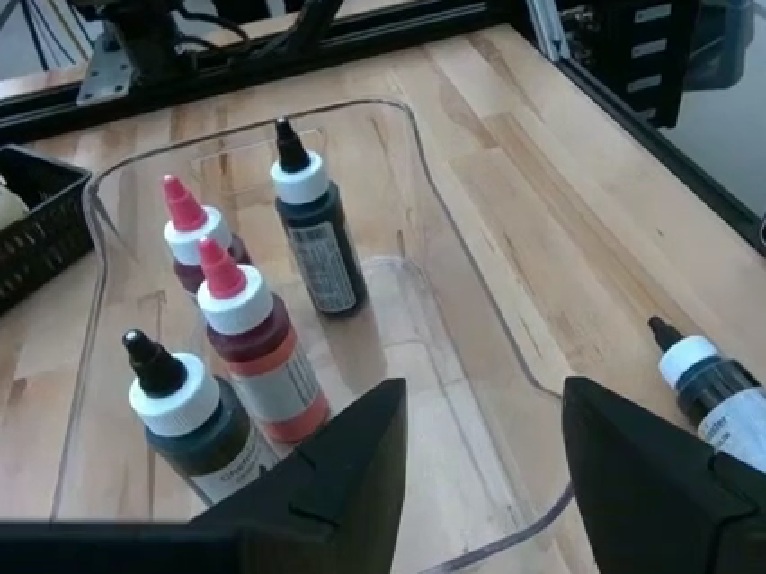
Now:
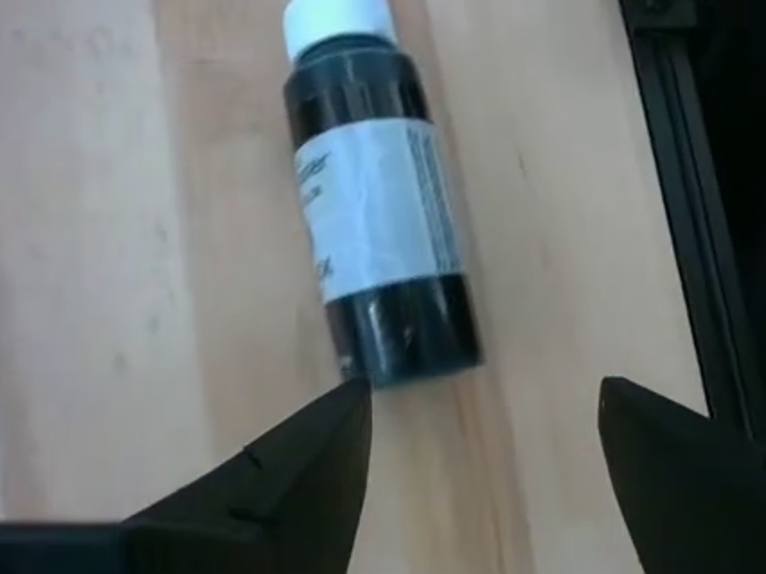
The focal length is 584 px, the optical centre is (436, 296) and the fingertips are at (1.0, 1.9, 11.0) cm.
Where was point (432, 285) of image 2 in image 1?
out of view
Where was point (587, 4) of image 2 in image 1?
out of view
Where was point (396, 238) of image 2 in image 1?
out of view
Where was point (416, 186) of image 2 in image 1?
out of view
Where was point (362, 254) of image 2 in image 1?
out of view
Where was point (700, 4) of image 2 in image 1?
out of view
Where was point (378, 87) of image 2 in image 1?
[730, 378]
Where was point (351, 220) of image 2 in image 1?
[754, 443]
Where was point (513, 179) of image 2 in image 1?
out of view
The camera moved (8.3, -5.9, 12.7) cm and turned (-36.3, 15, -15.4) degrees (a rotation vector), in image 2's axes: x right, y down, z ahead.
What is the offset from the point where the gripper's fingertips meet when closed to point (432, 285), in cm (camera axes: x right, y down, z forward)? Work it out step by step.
Match in image 1: out of view, so can't triangulate
Depth ~ 12.8 cm
Right of the camera = (x - centre x) * depth / focal length = (432 - 436) * 12.8 / 584 = -0.1 cm
Down from the camera = (y - centre y) * depth / focal length = (285 - 296) * 12.8 / 584 = -0.2 cm
Offset = (right, down, depth) - fingertips = (-0.1, -0.2, 12.8) - (1.0, 1.9, 11.0) = (-1.1, -2.1, 1.8) cm
Would the fingertips close on that exact spot? no
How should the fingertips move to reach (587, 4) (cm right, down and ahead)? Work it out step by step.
Match in image 1: out of view, so can't triangulate
Depth ~ 18.7 cm
Right of the camera = (x - centre x) * depth / focal length = (587 - 436) * 18.7 / 584 = 4.8 cm
Down from the camera = (y - centre y) * depth / focal length = (4 - 296) * 18.7 / 584 = -9.3 cm
Offset = (right, down, depth) - fingertips = (4.8, -9.3, 18.7) - (1.0, 1.9, 11.0) = (3.8, -11.2, 7.7) cm
Would the fingertips close on that exact spot? no
